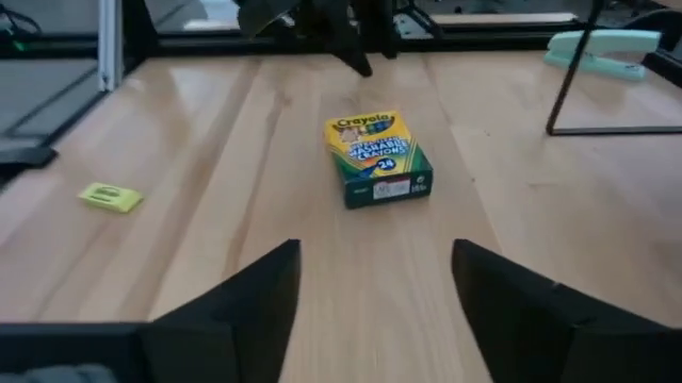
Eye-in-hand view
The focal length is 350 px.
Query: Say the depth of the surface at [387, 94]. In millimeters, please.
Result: Around 421 millimeters
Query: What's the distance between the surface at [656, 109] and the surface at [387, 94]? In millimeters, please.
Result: Around 300 millimeters
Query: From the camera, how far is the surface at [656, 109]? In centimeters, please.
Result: Around 38.0 centimeters
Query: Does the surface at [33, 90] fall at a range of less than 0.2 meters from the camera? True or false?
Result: False
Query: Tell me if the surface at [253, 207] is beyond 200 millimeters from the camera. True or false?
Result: True
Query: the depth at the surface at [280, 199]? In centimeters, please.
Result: Around 28.8 centimeters
